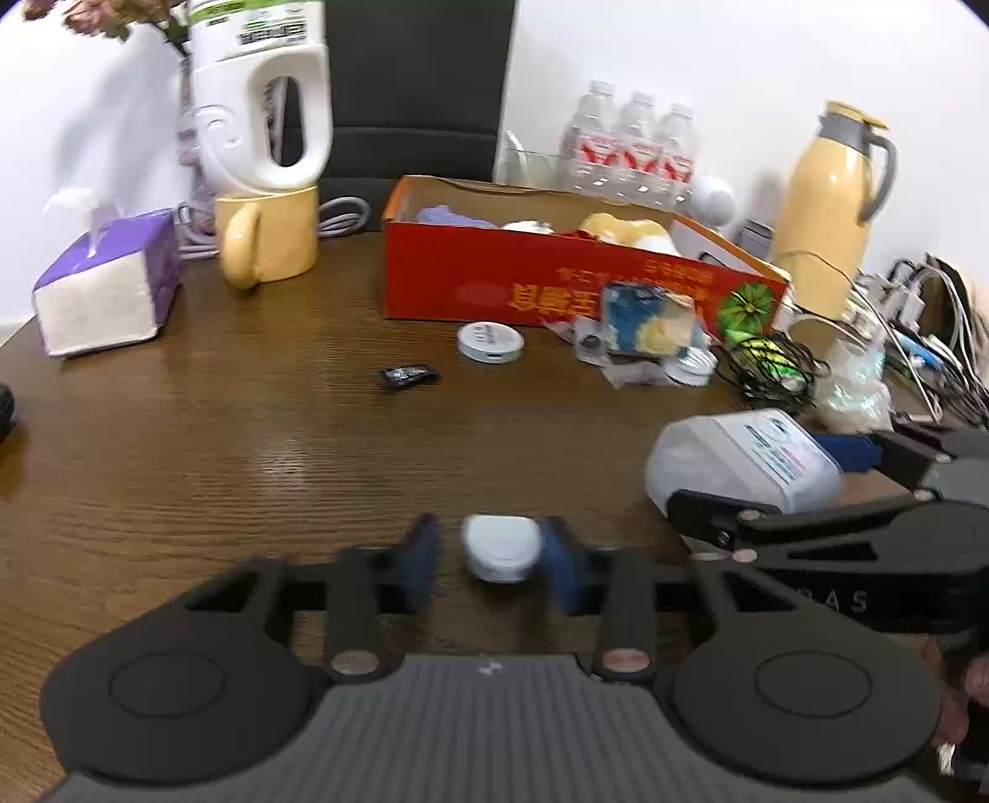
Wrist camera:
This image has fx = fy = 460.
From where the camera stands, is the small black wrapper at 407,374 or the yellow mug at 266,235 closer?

small black wrapper

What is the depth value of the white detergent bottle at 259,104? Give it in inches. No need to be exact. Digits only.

11

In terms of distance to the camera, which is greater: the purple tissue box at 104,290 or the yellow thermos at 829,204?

yellow thermos

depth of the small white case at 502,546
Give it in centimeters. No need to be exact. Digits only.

15

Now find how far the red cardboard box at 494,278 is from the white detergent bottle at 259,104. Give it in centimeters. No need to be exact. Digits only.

24

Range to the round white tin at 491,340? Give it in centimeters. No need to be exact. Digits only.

28

